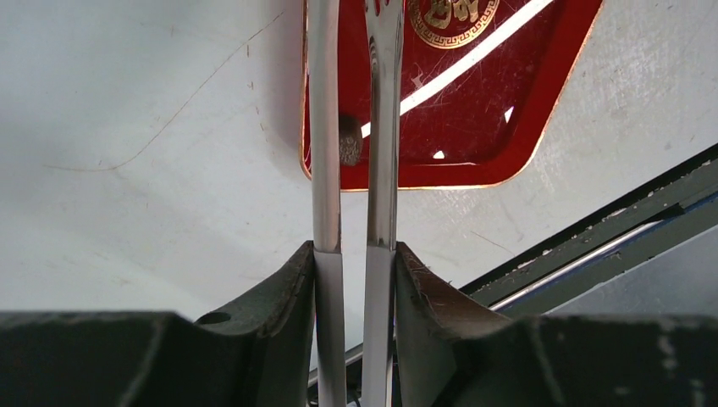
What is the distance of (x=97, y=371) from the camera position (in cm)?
3.1

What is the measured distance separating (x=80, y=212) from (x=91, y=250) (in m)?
0.035

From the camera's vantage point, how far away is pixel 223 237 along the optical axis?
27.7 cm

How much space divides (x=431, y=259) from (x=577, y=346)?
0.322 m

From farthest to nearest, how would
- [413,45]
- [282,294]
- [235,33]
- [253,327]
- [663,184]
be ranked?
[663,184] > [413,45] > [235,33] > [282,294] > [253,327]

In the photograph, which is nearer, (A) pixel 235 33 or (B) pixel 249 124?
(A) pixel 235 33

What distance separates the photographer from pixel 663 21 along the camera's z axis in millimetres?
242

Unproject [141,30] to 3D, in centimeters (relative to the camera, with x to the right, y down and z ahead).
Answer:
(-11.1, -8.8, 18.2)

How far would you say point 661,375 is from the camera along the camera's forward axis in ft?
0.100

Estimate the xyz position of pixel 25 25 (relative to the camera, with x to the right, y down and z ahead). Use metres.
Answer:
(-0.159, -0.084, 0.171)

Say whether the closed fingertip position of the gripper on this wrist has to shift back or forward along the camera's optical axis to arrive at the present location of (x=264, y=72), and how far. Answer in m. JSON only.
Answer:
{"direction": "forward", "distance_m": 0.059}

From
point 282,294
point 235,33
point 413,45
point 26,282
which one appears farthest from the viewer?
point 26,282

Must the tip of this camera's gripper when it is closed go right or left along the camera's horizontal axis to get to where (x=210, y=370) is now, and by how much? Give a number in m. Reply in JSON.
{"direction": "left", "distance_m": 0.017}

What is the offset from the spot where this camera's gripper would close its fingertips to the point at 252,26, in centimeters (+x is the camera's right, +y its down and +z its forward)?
(-5.5, -11.2, 4.2)

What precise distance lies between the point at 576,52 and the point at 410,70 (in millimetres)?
103

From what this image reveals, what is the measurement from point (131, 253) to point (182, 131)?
0.371 ft

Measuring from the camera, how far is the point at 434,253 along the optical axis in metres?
0.343

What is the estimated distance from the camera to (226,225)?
0.270 metres

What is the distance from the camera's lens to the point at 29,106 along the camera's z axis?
0.631 ft

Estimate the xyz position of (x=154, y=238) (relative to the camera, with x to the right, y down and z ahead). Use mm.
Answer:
(-151, 25, 264)

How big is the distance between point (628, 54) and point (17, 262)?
450mm

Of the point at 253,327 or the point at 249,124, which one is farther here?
the point at 249,124

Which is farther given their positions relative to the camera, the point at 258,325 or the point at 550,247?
the point at 550,247

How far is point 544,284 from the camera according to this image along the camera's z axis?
1.370 feet

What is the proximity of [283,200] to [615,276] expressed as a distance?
0.413 meters

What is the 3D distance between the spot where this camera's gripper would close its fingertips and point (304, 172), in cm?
10.8

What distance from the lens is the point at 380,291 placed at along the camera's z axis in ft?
0.418
